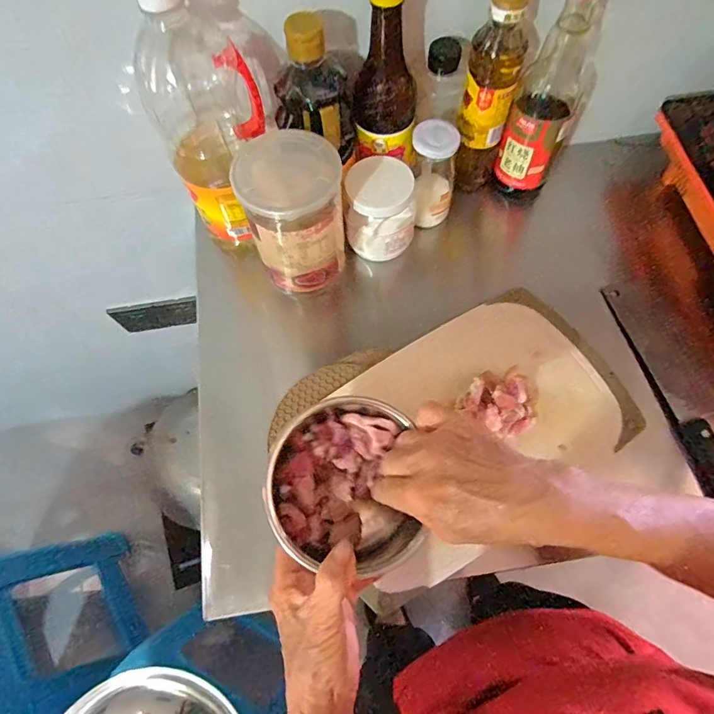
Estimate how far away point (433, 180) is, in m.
0.477
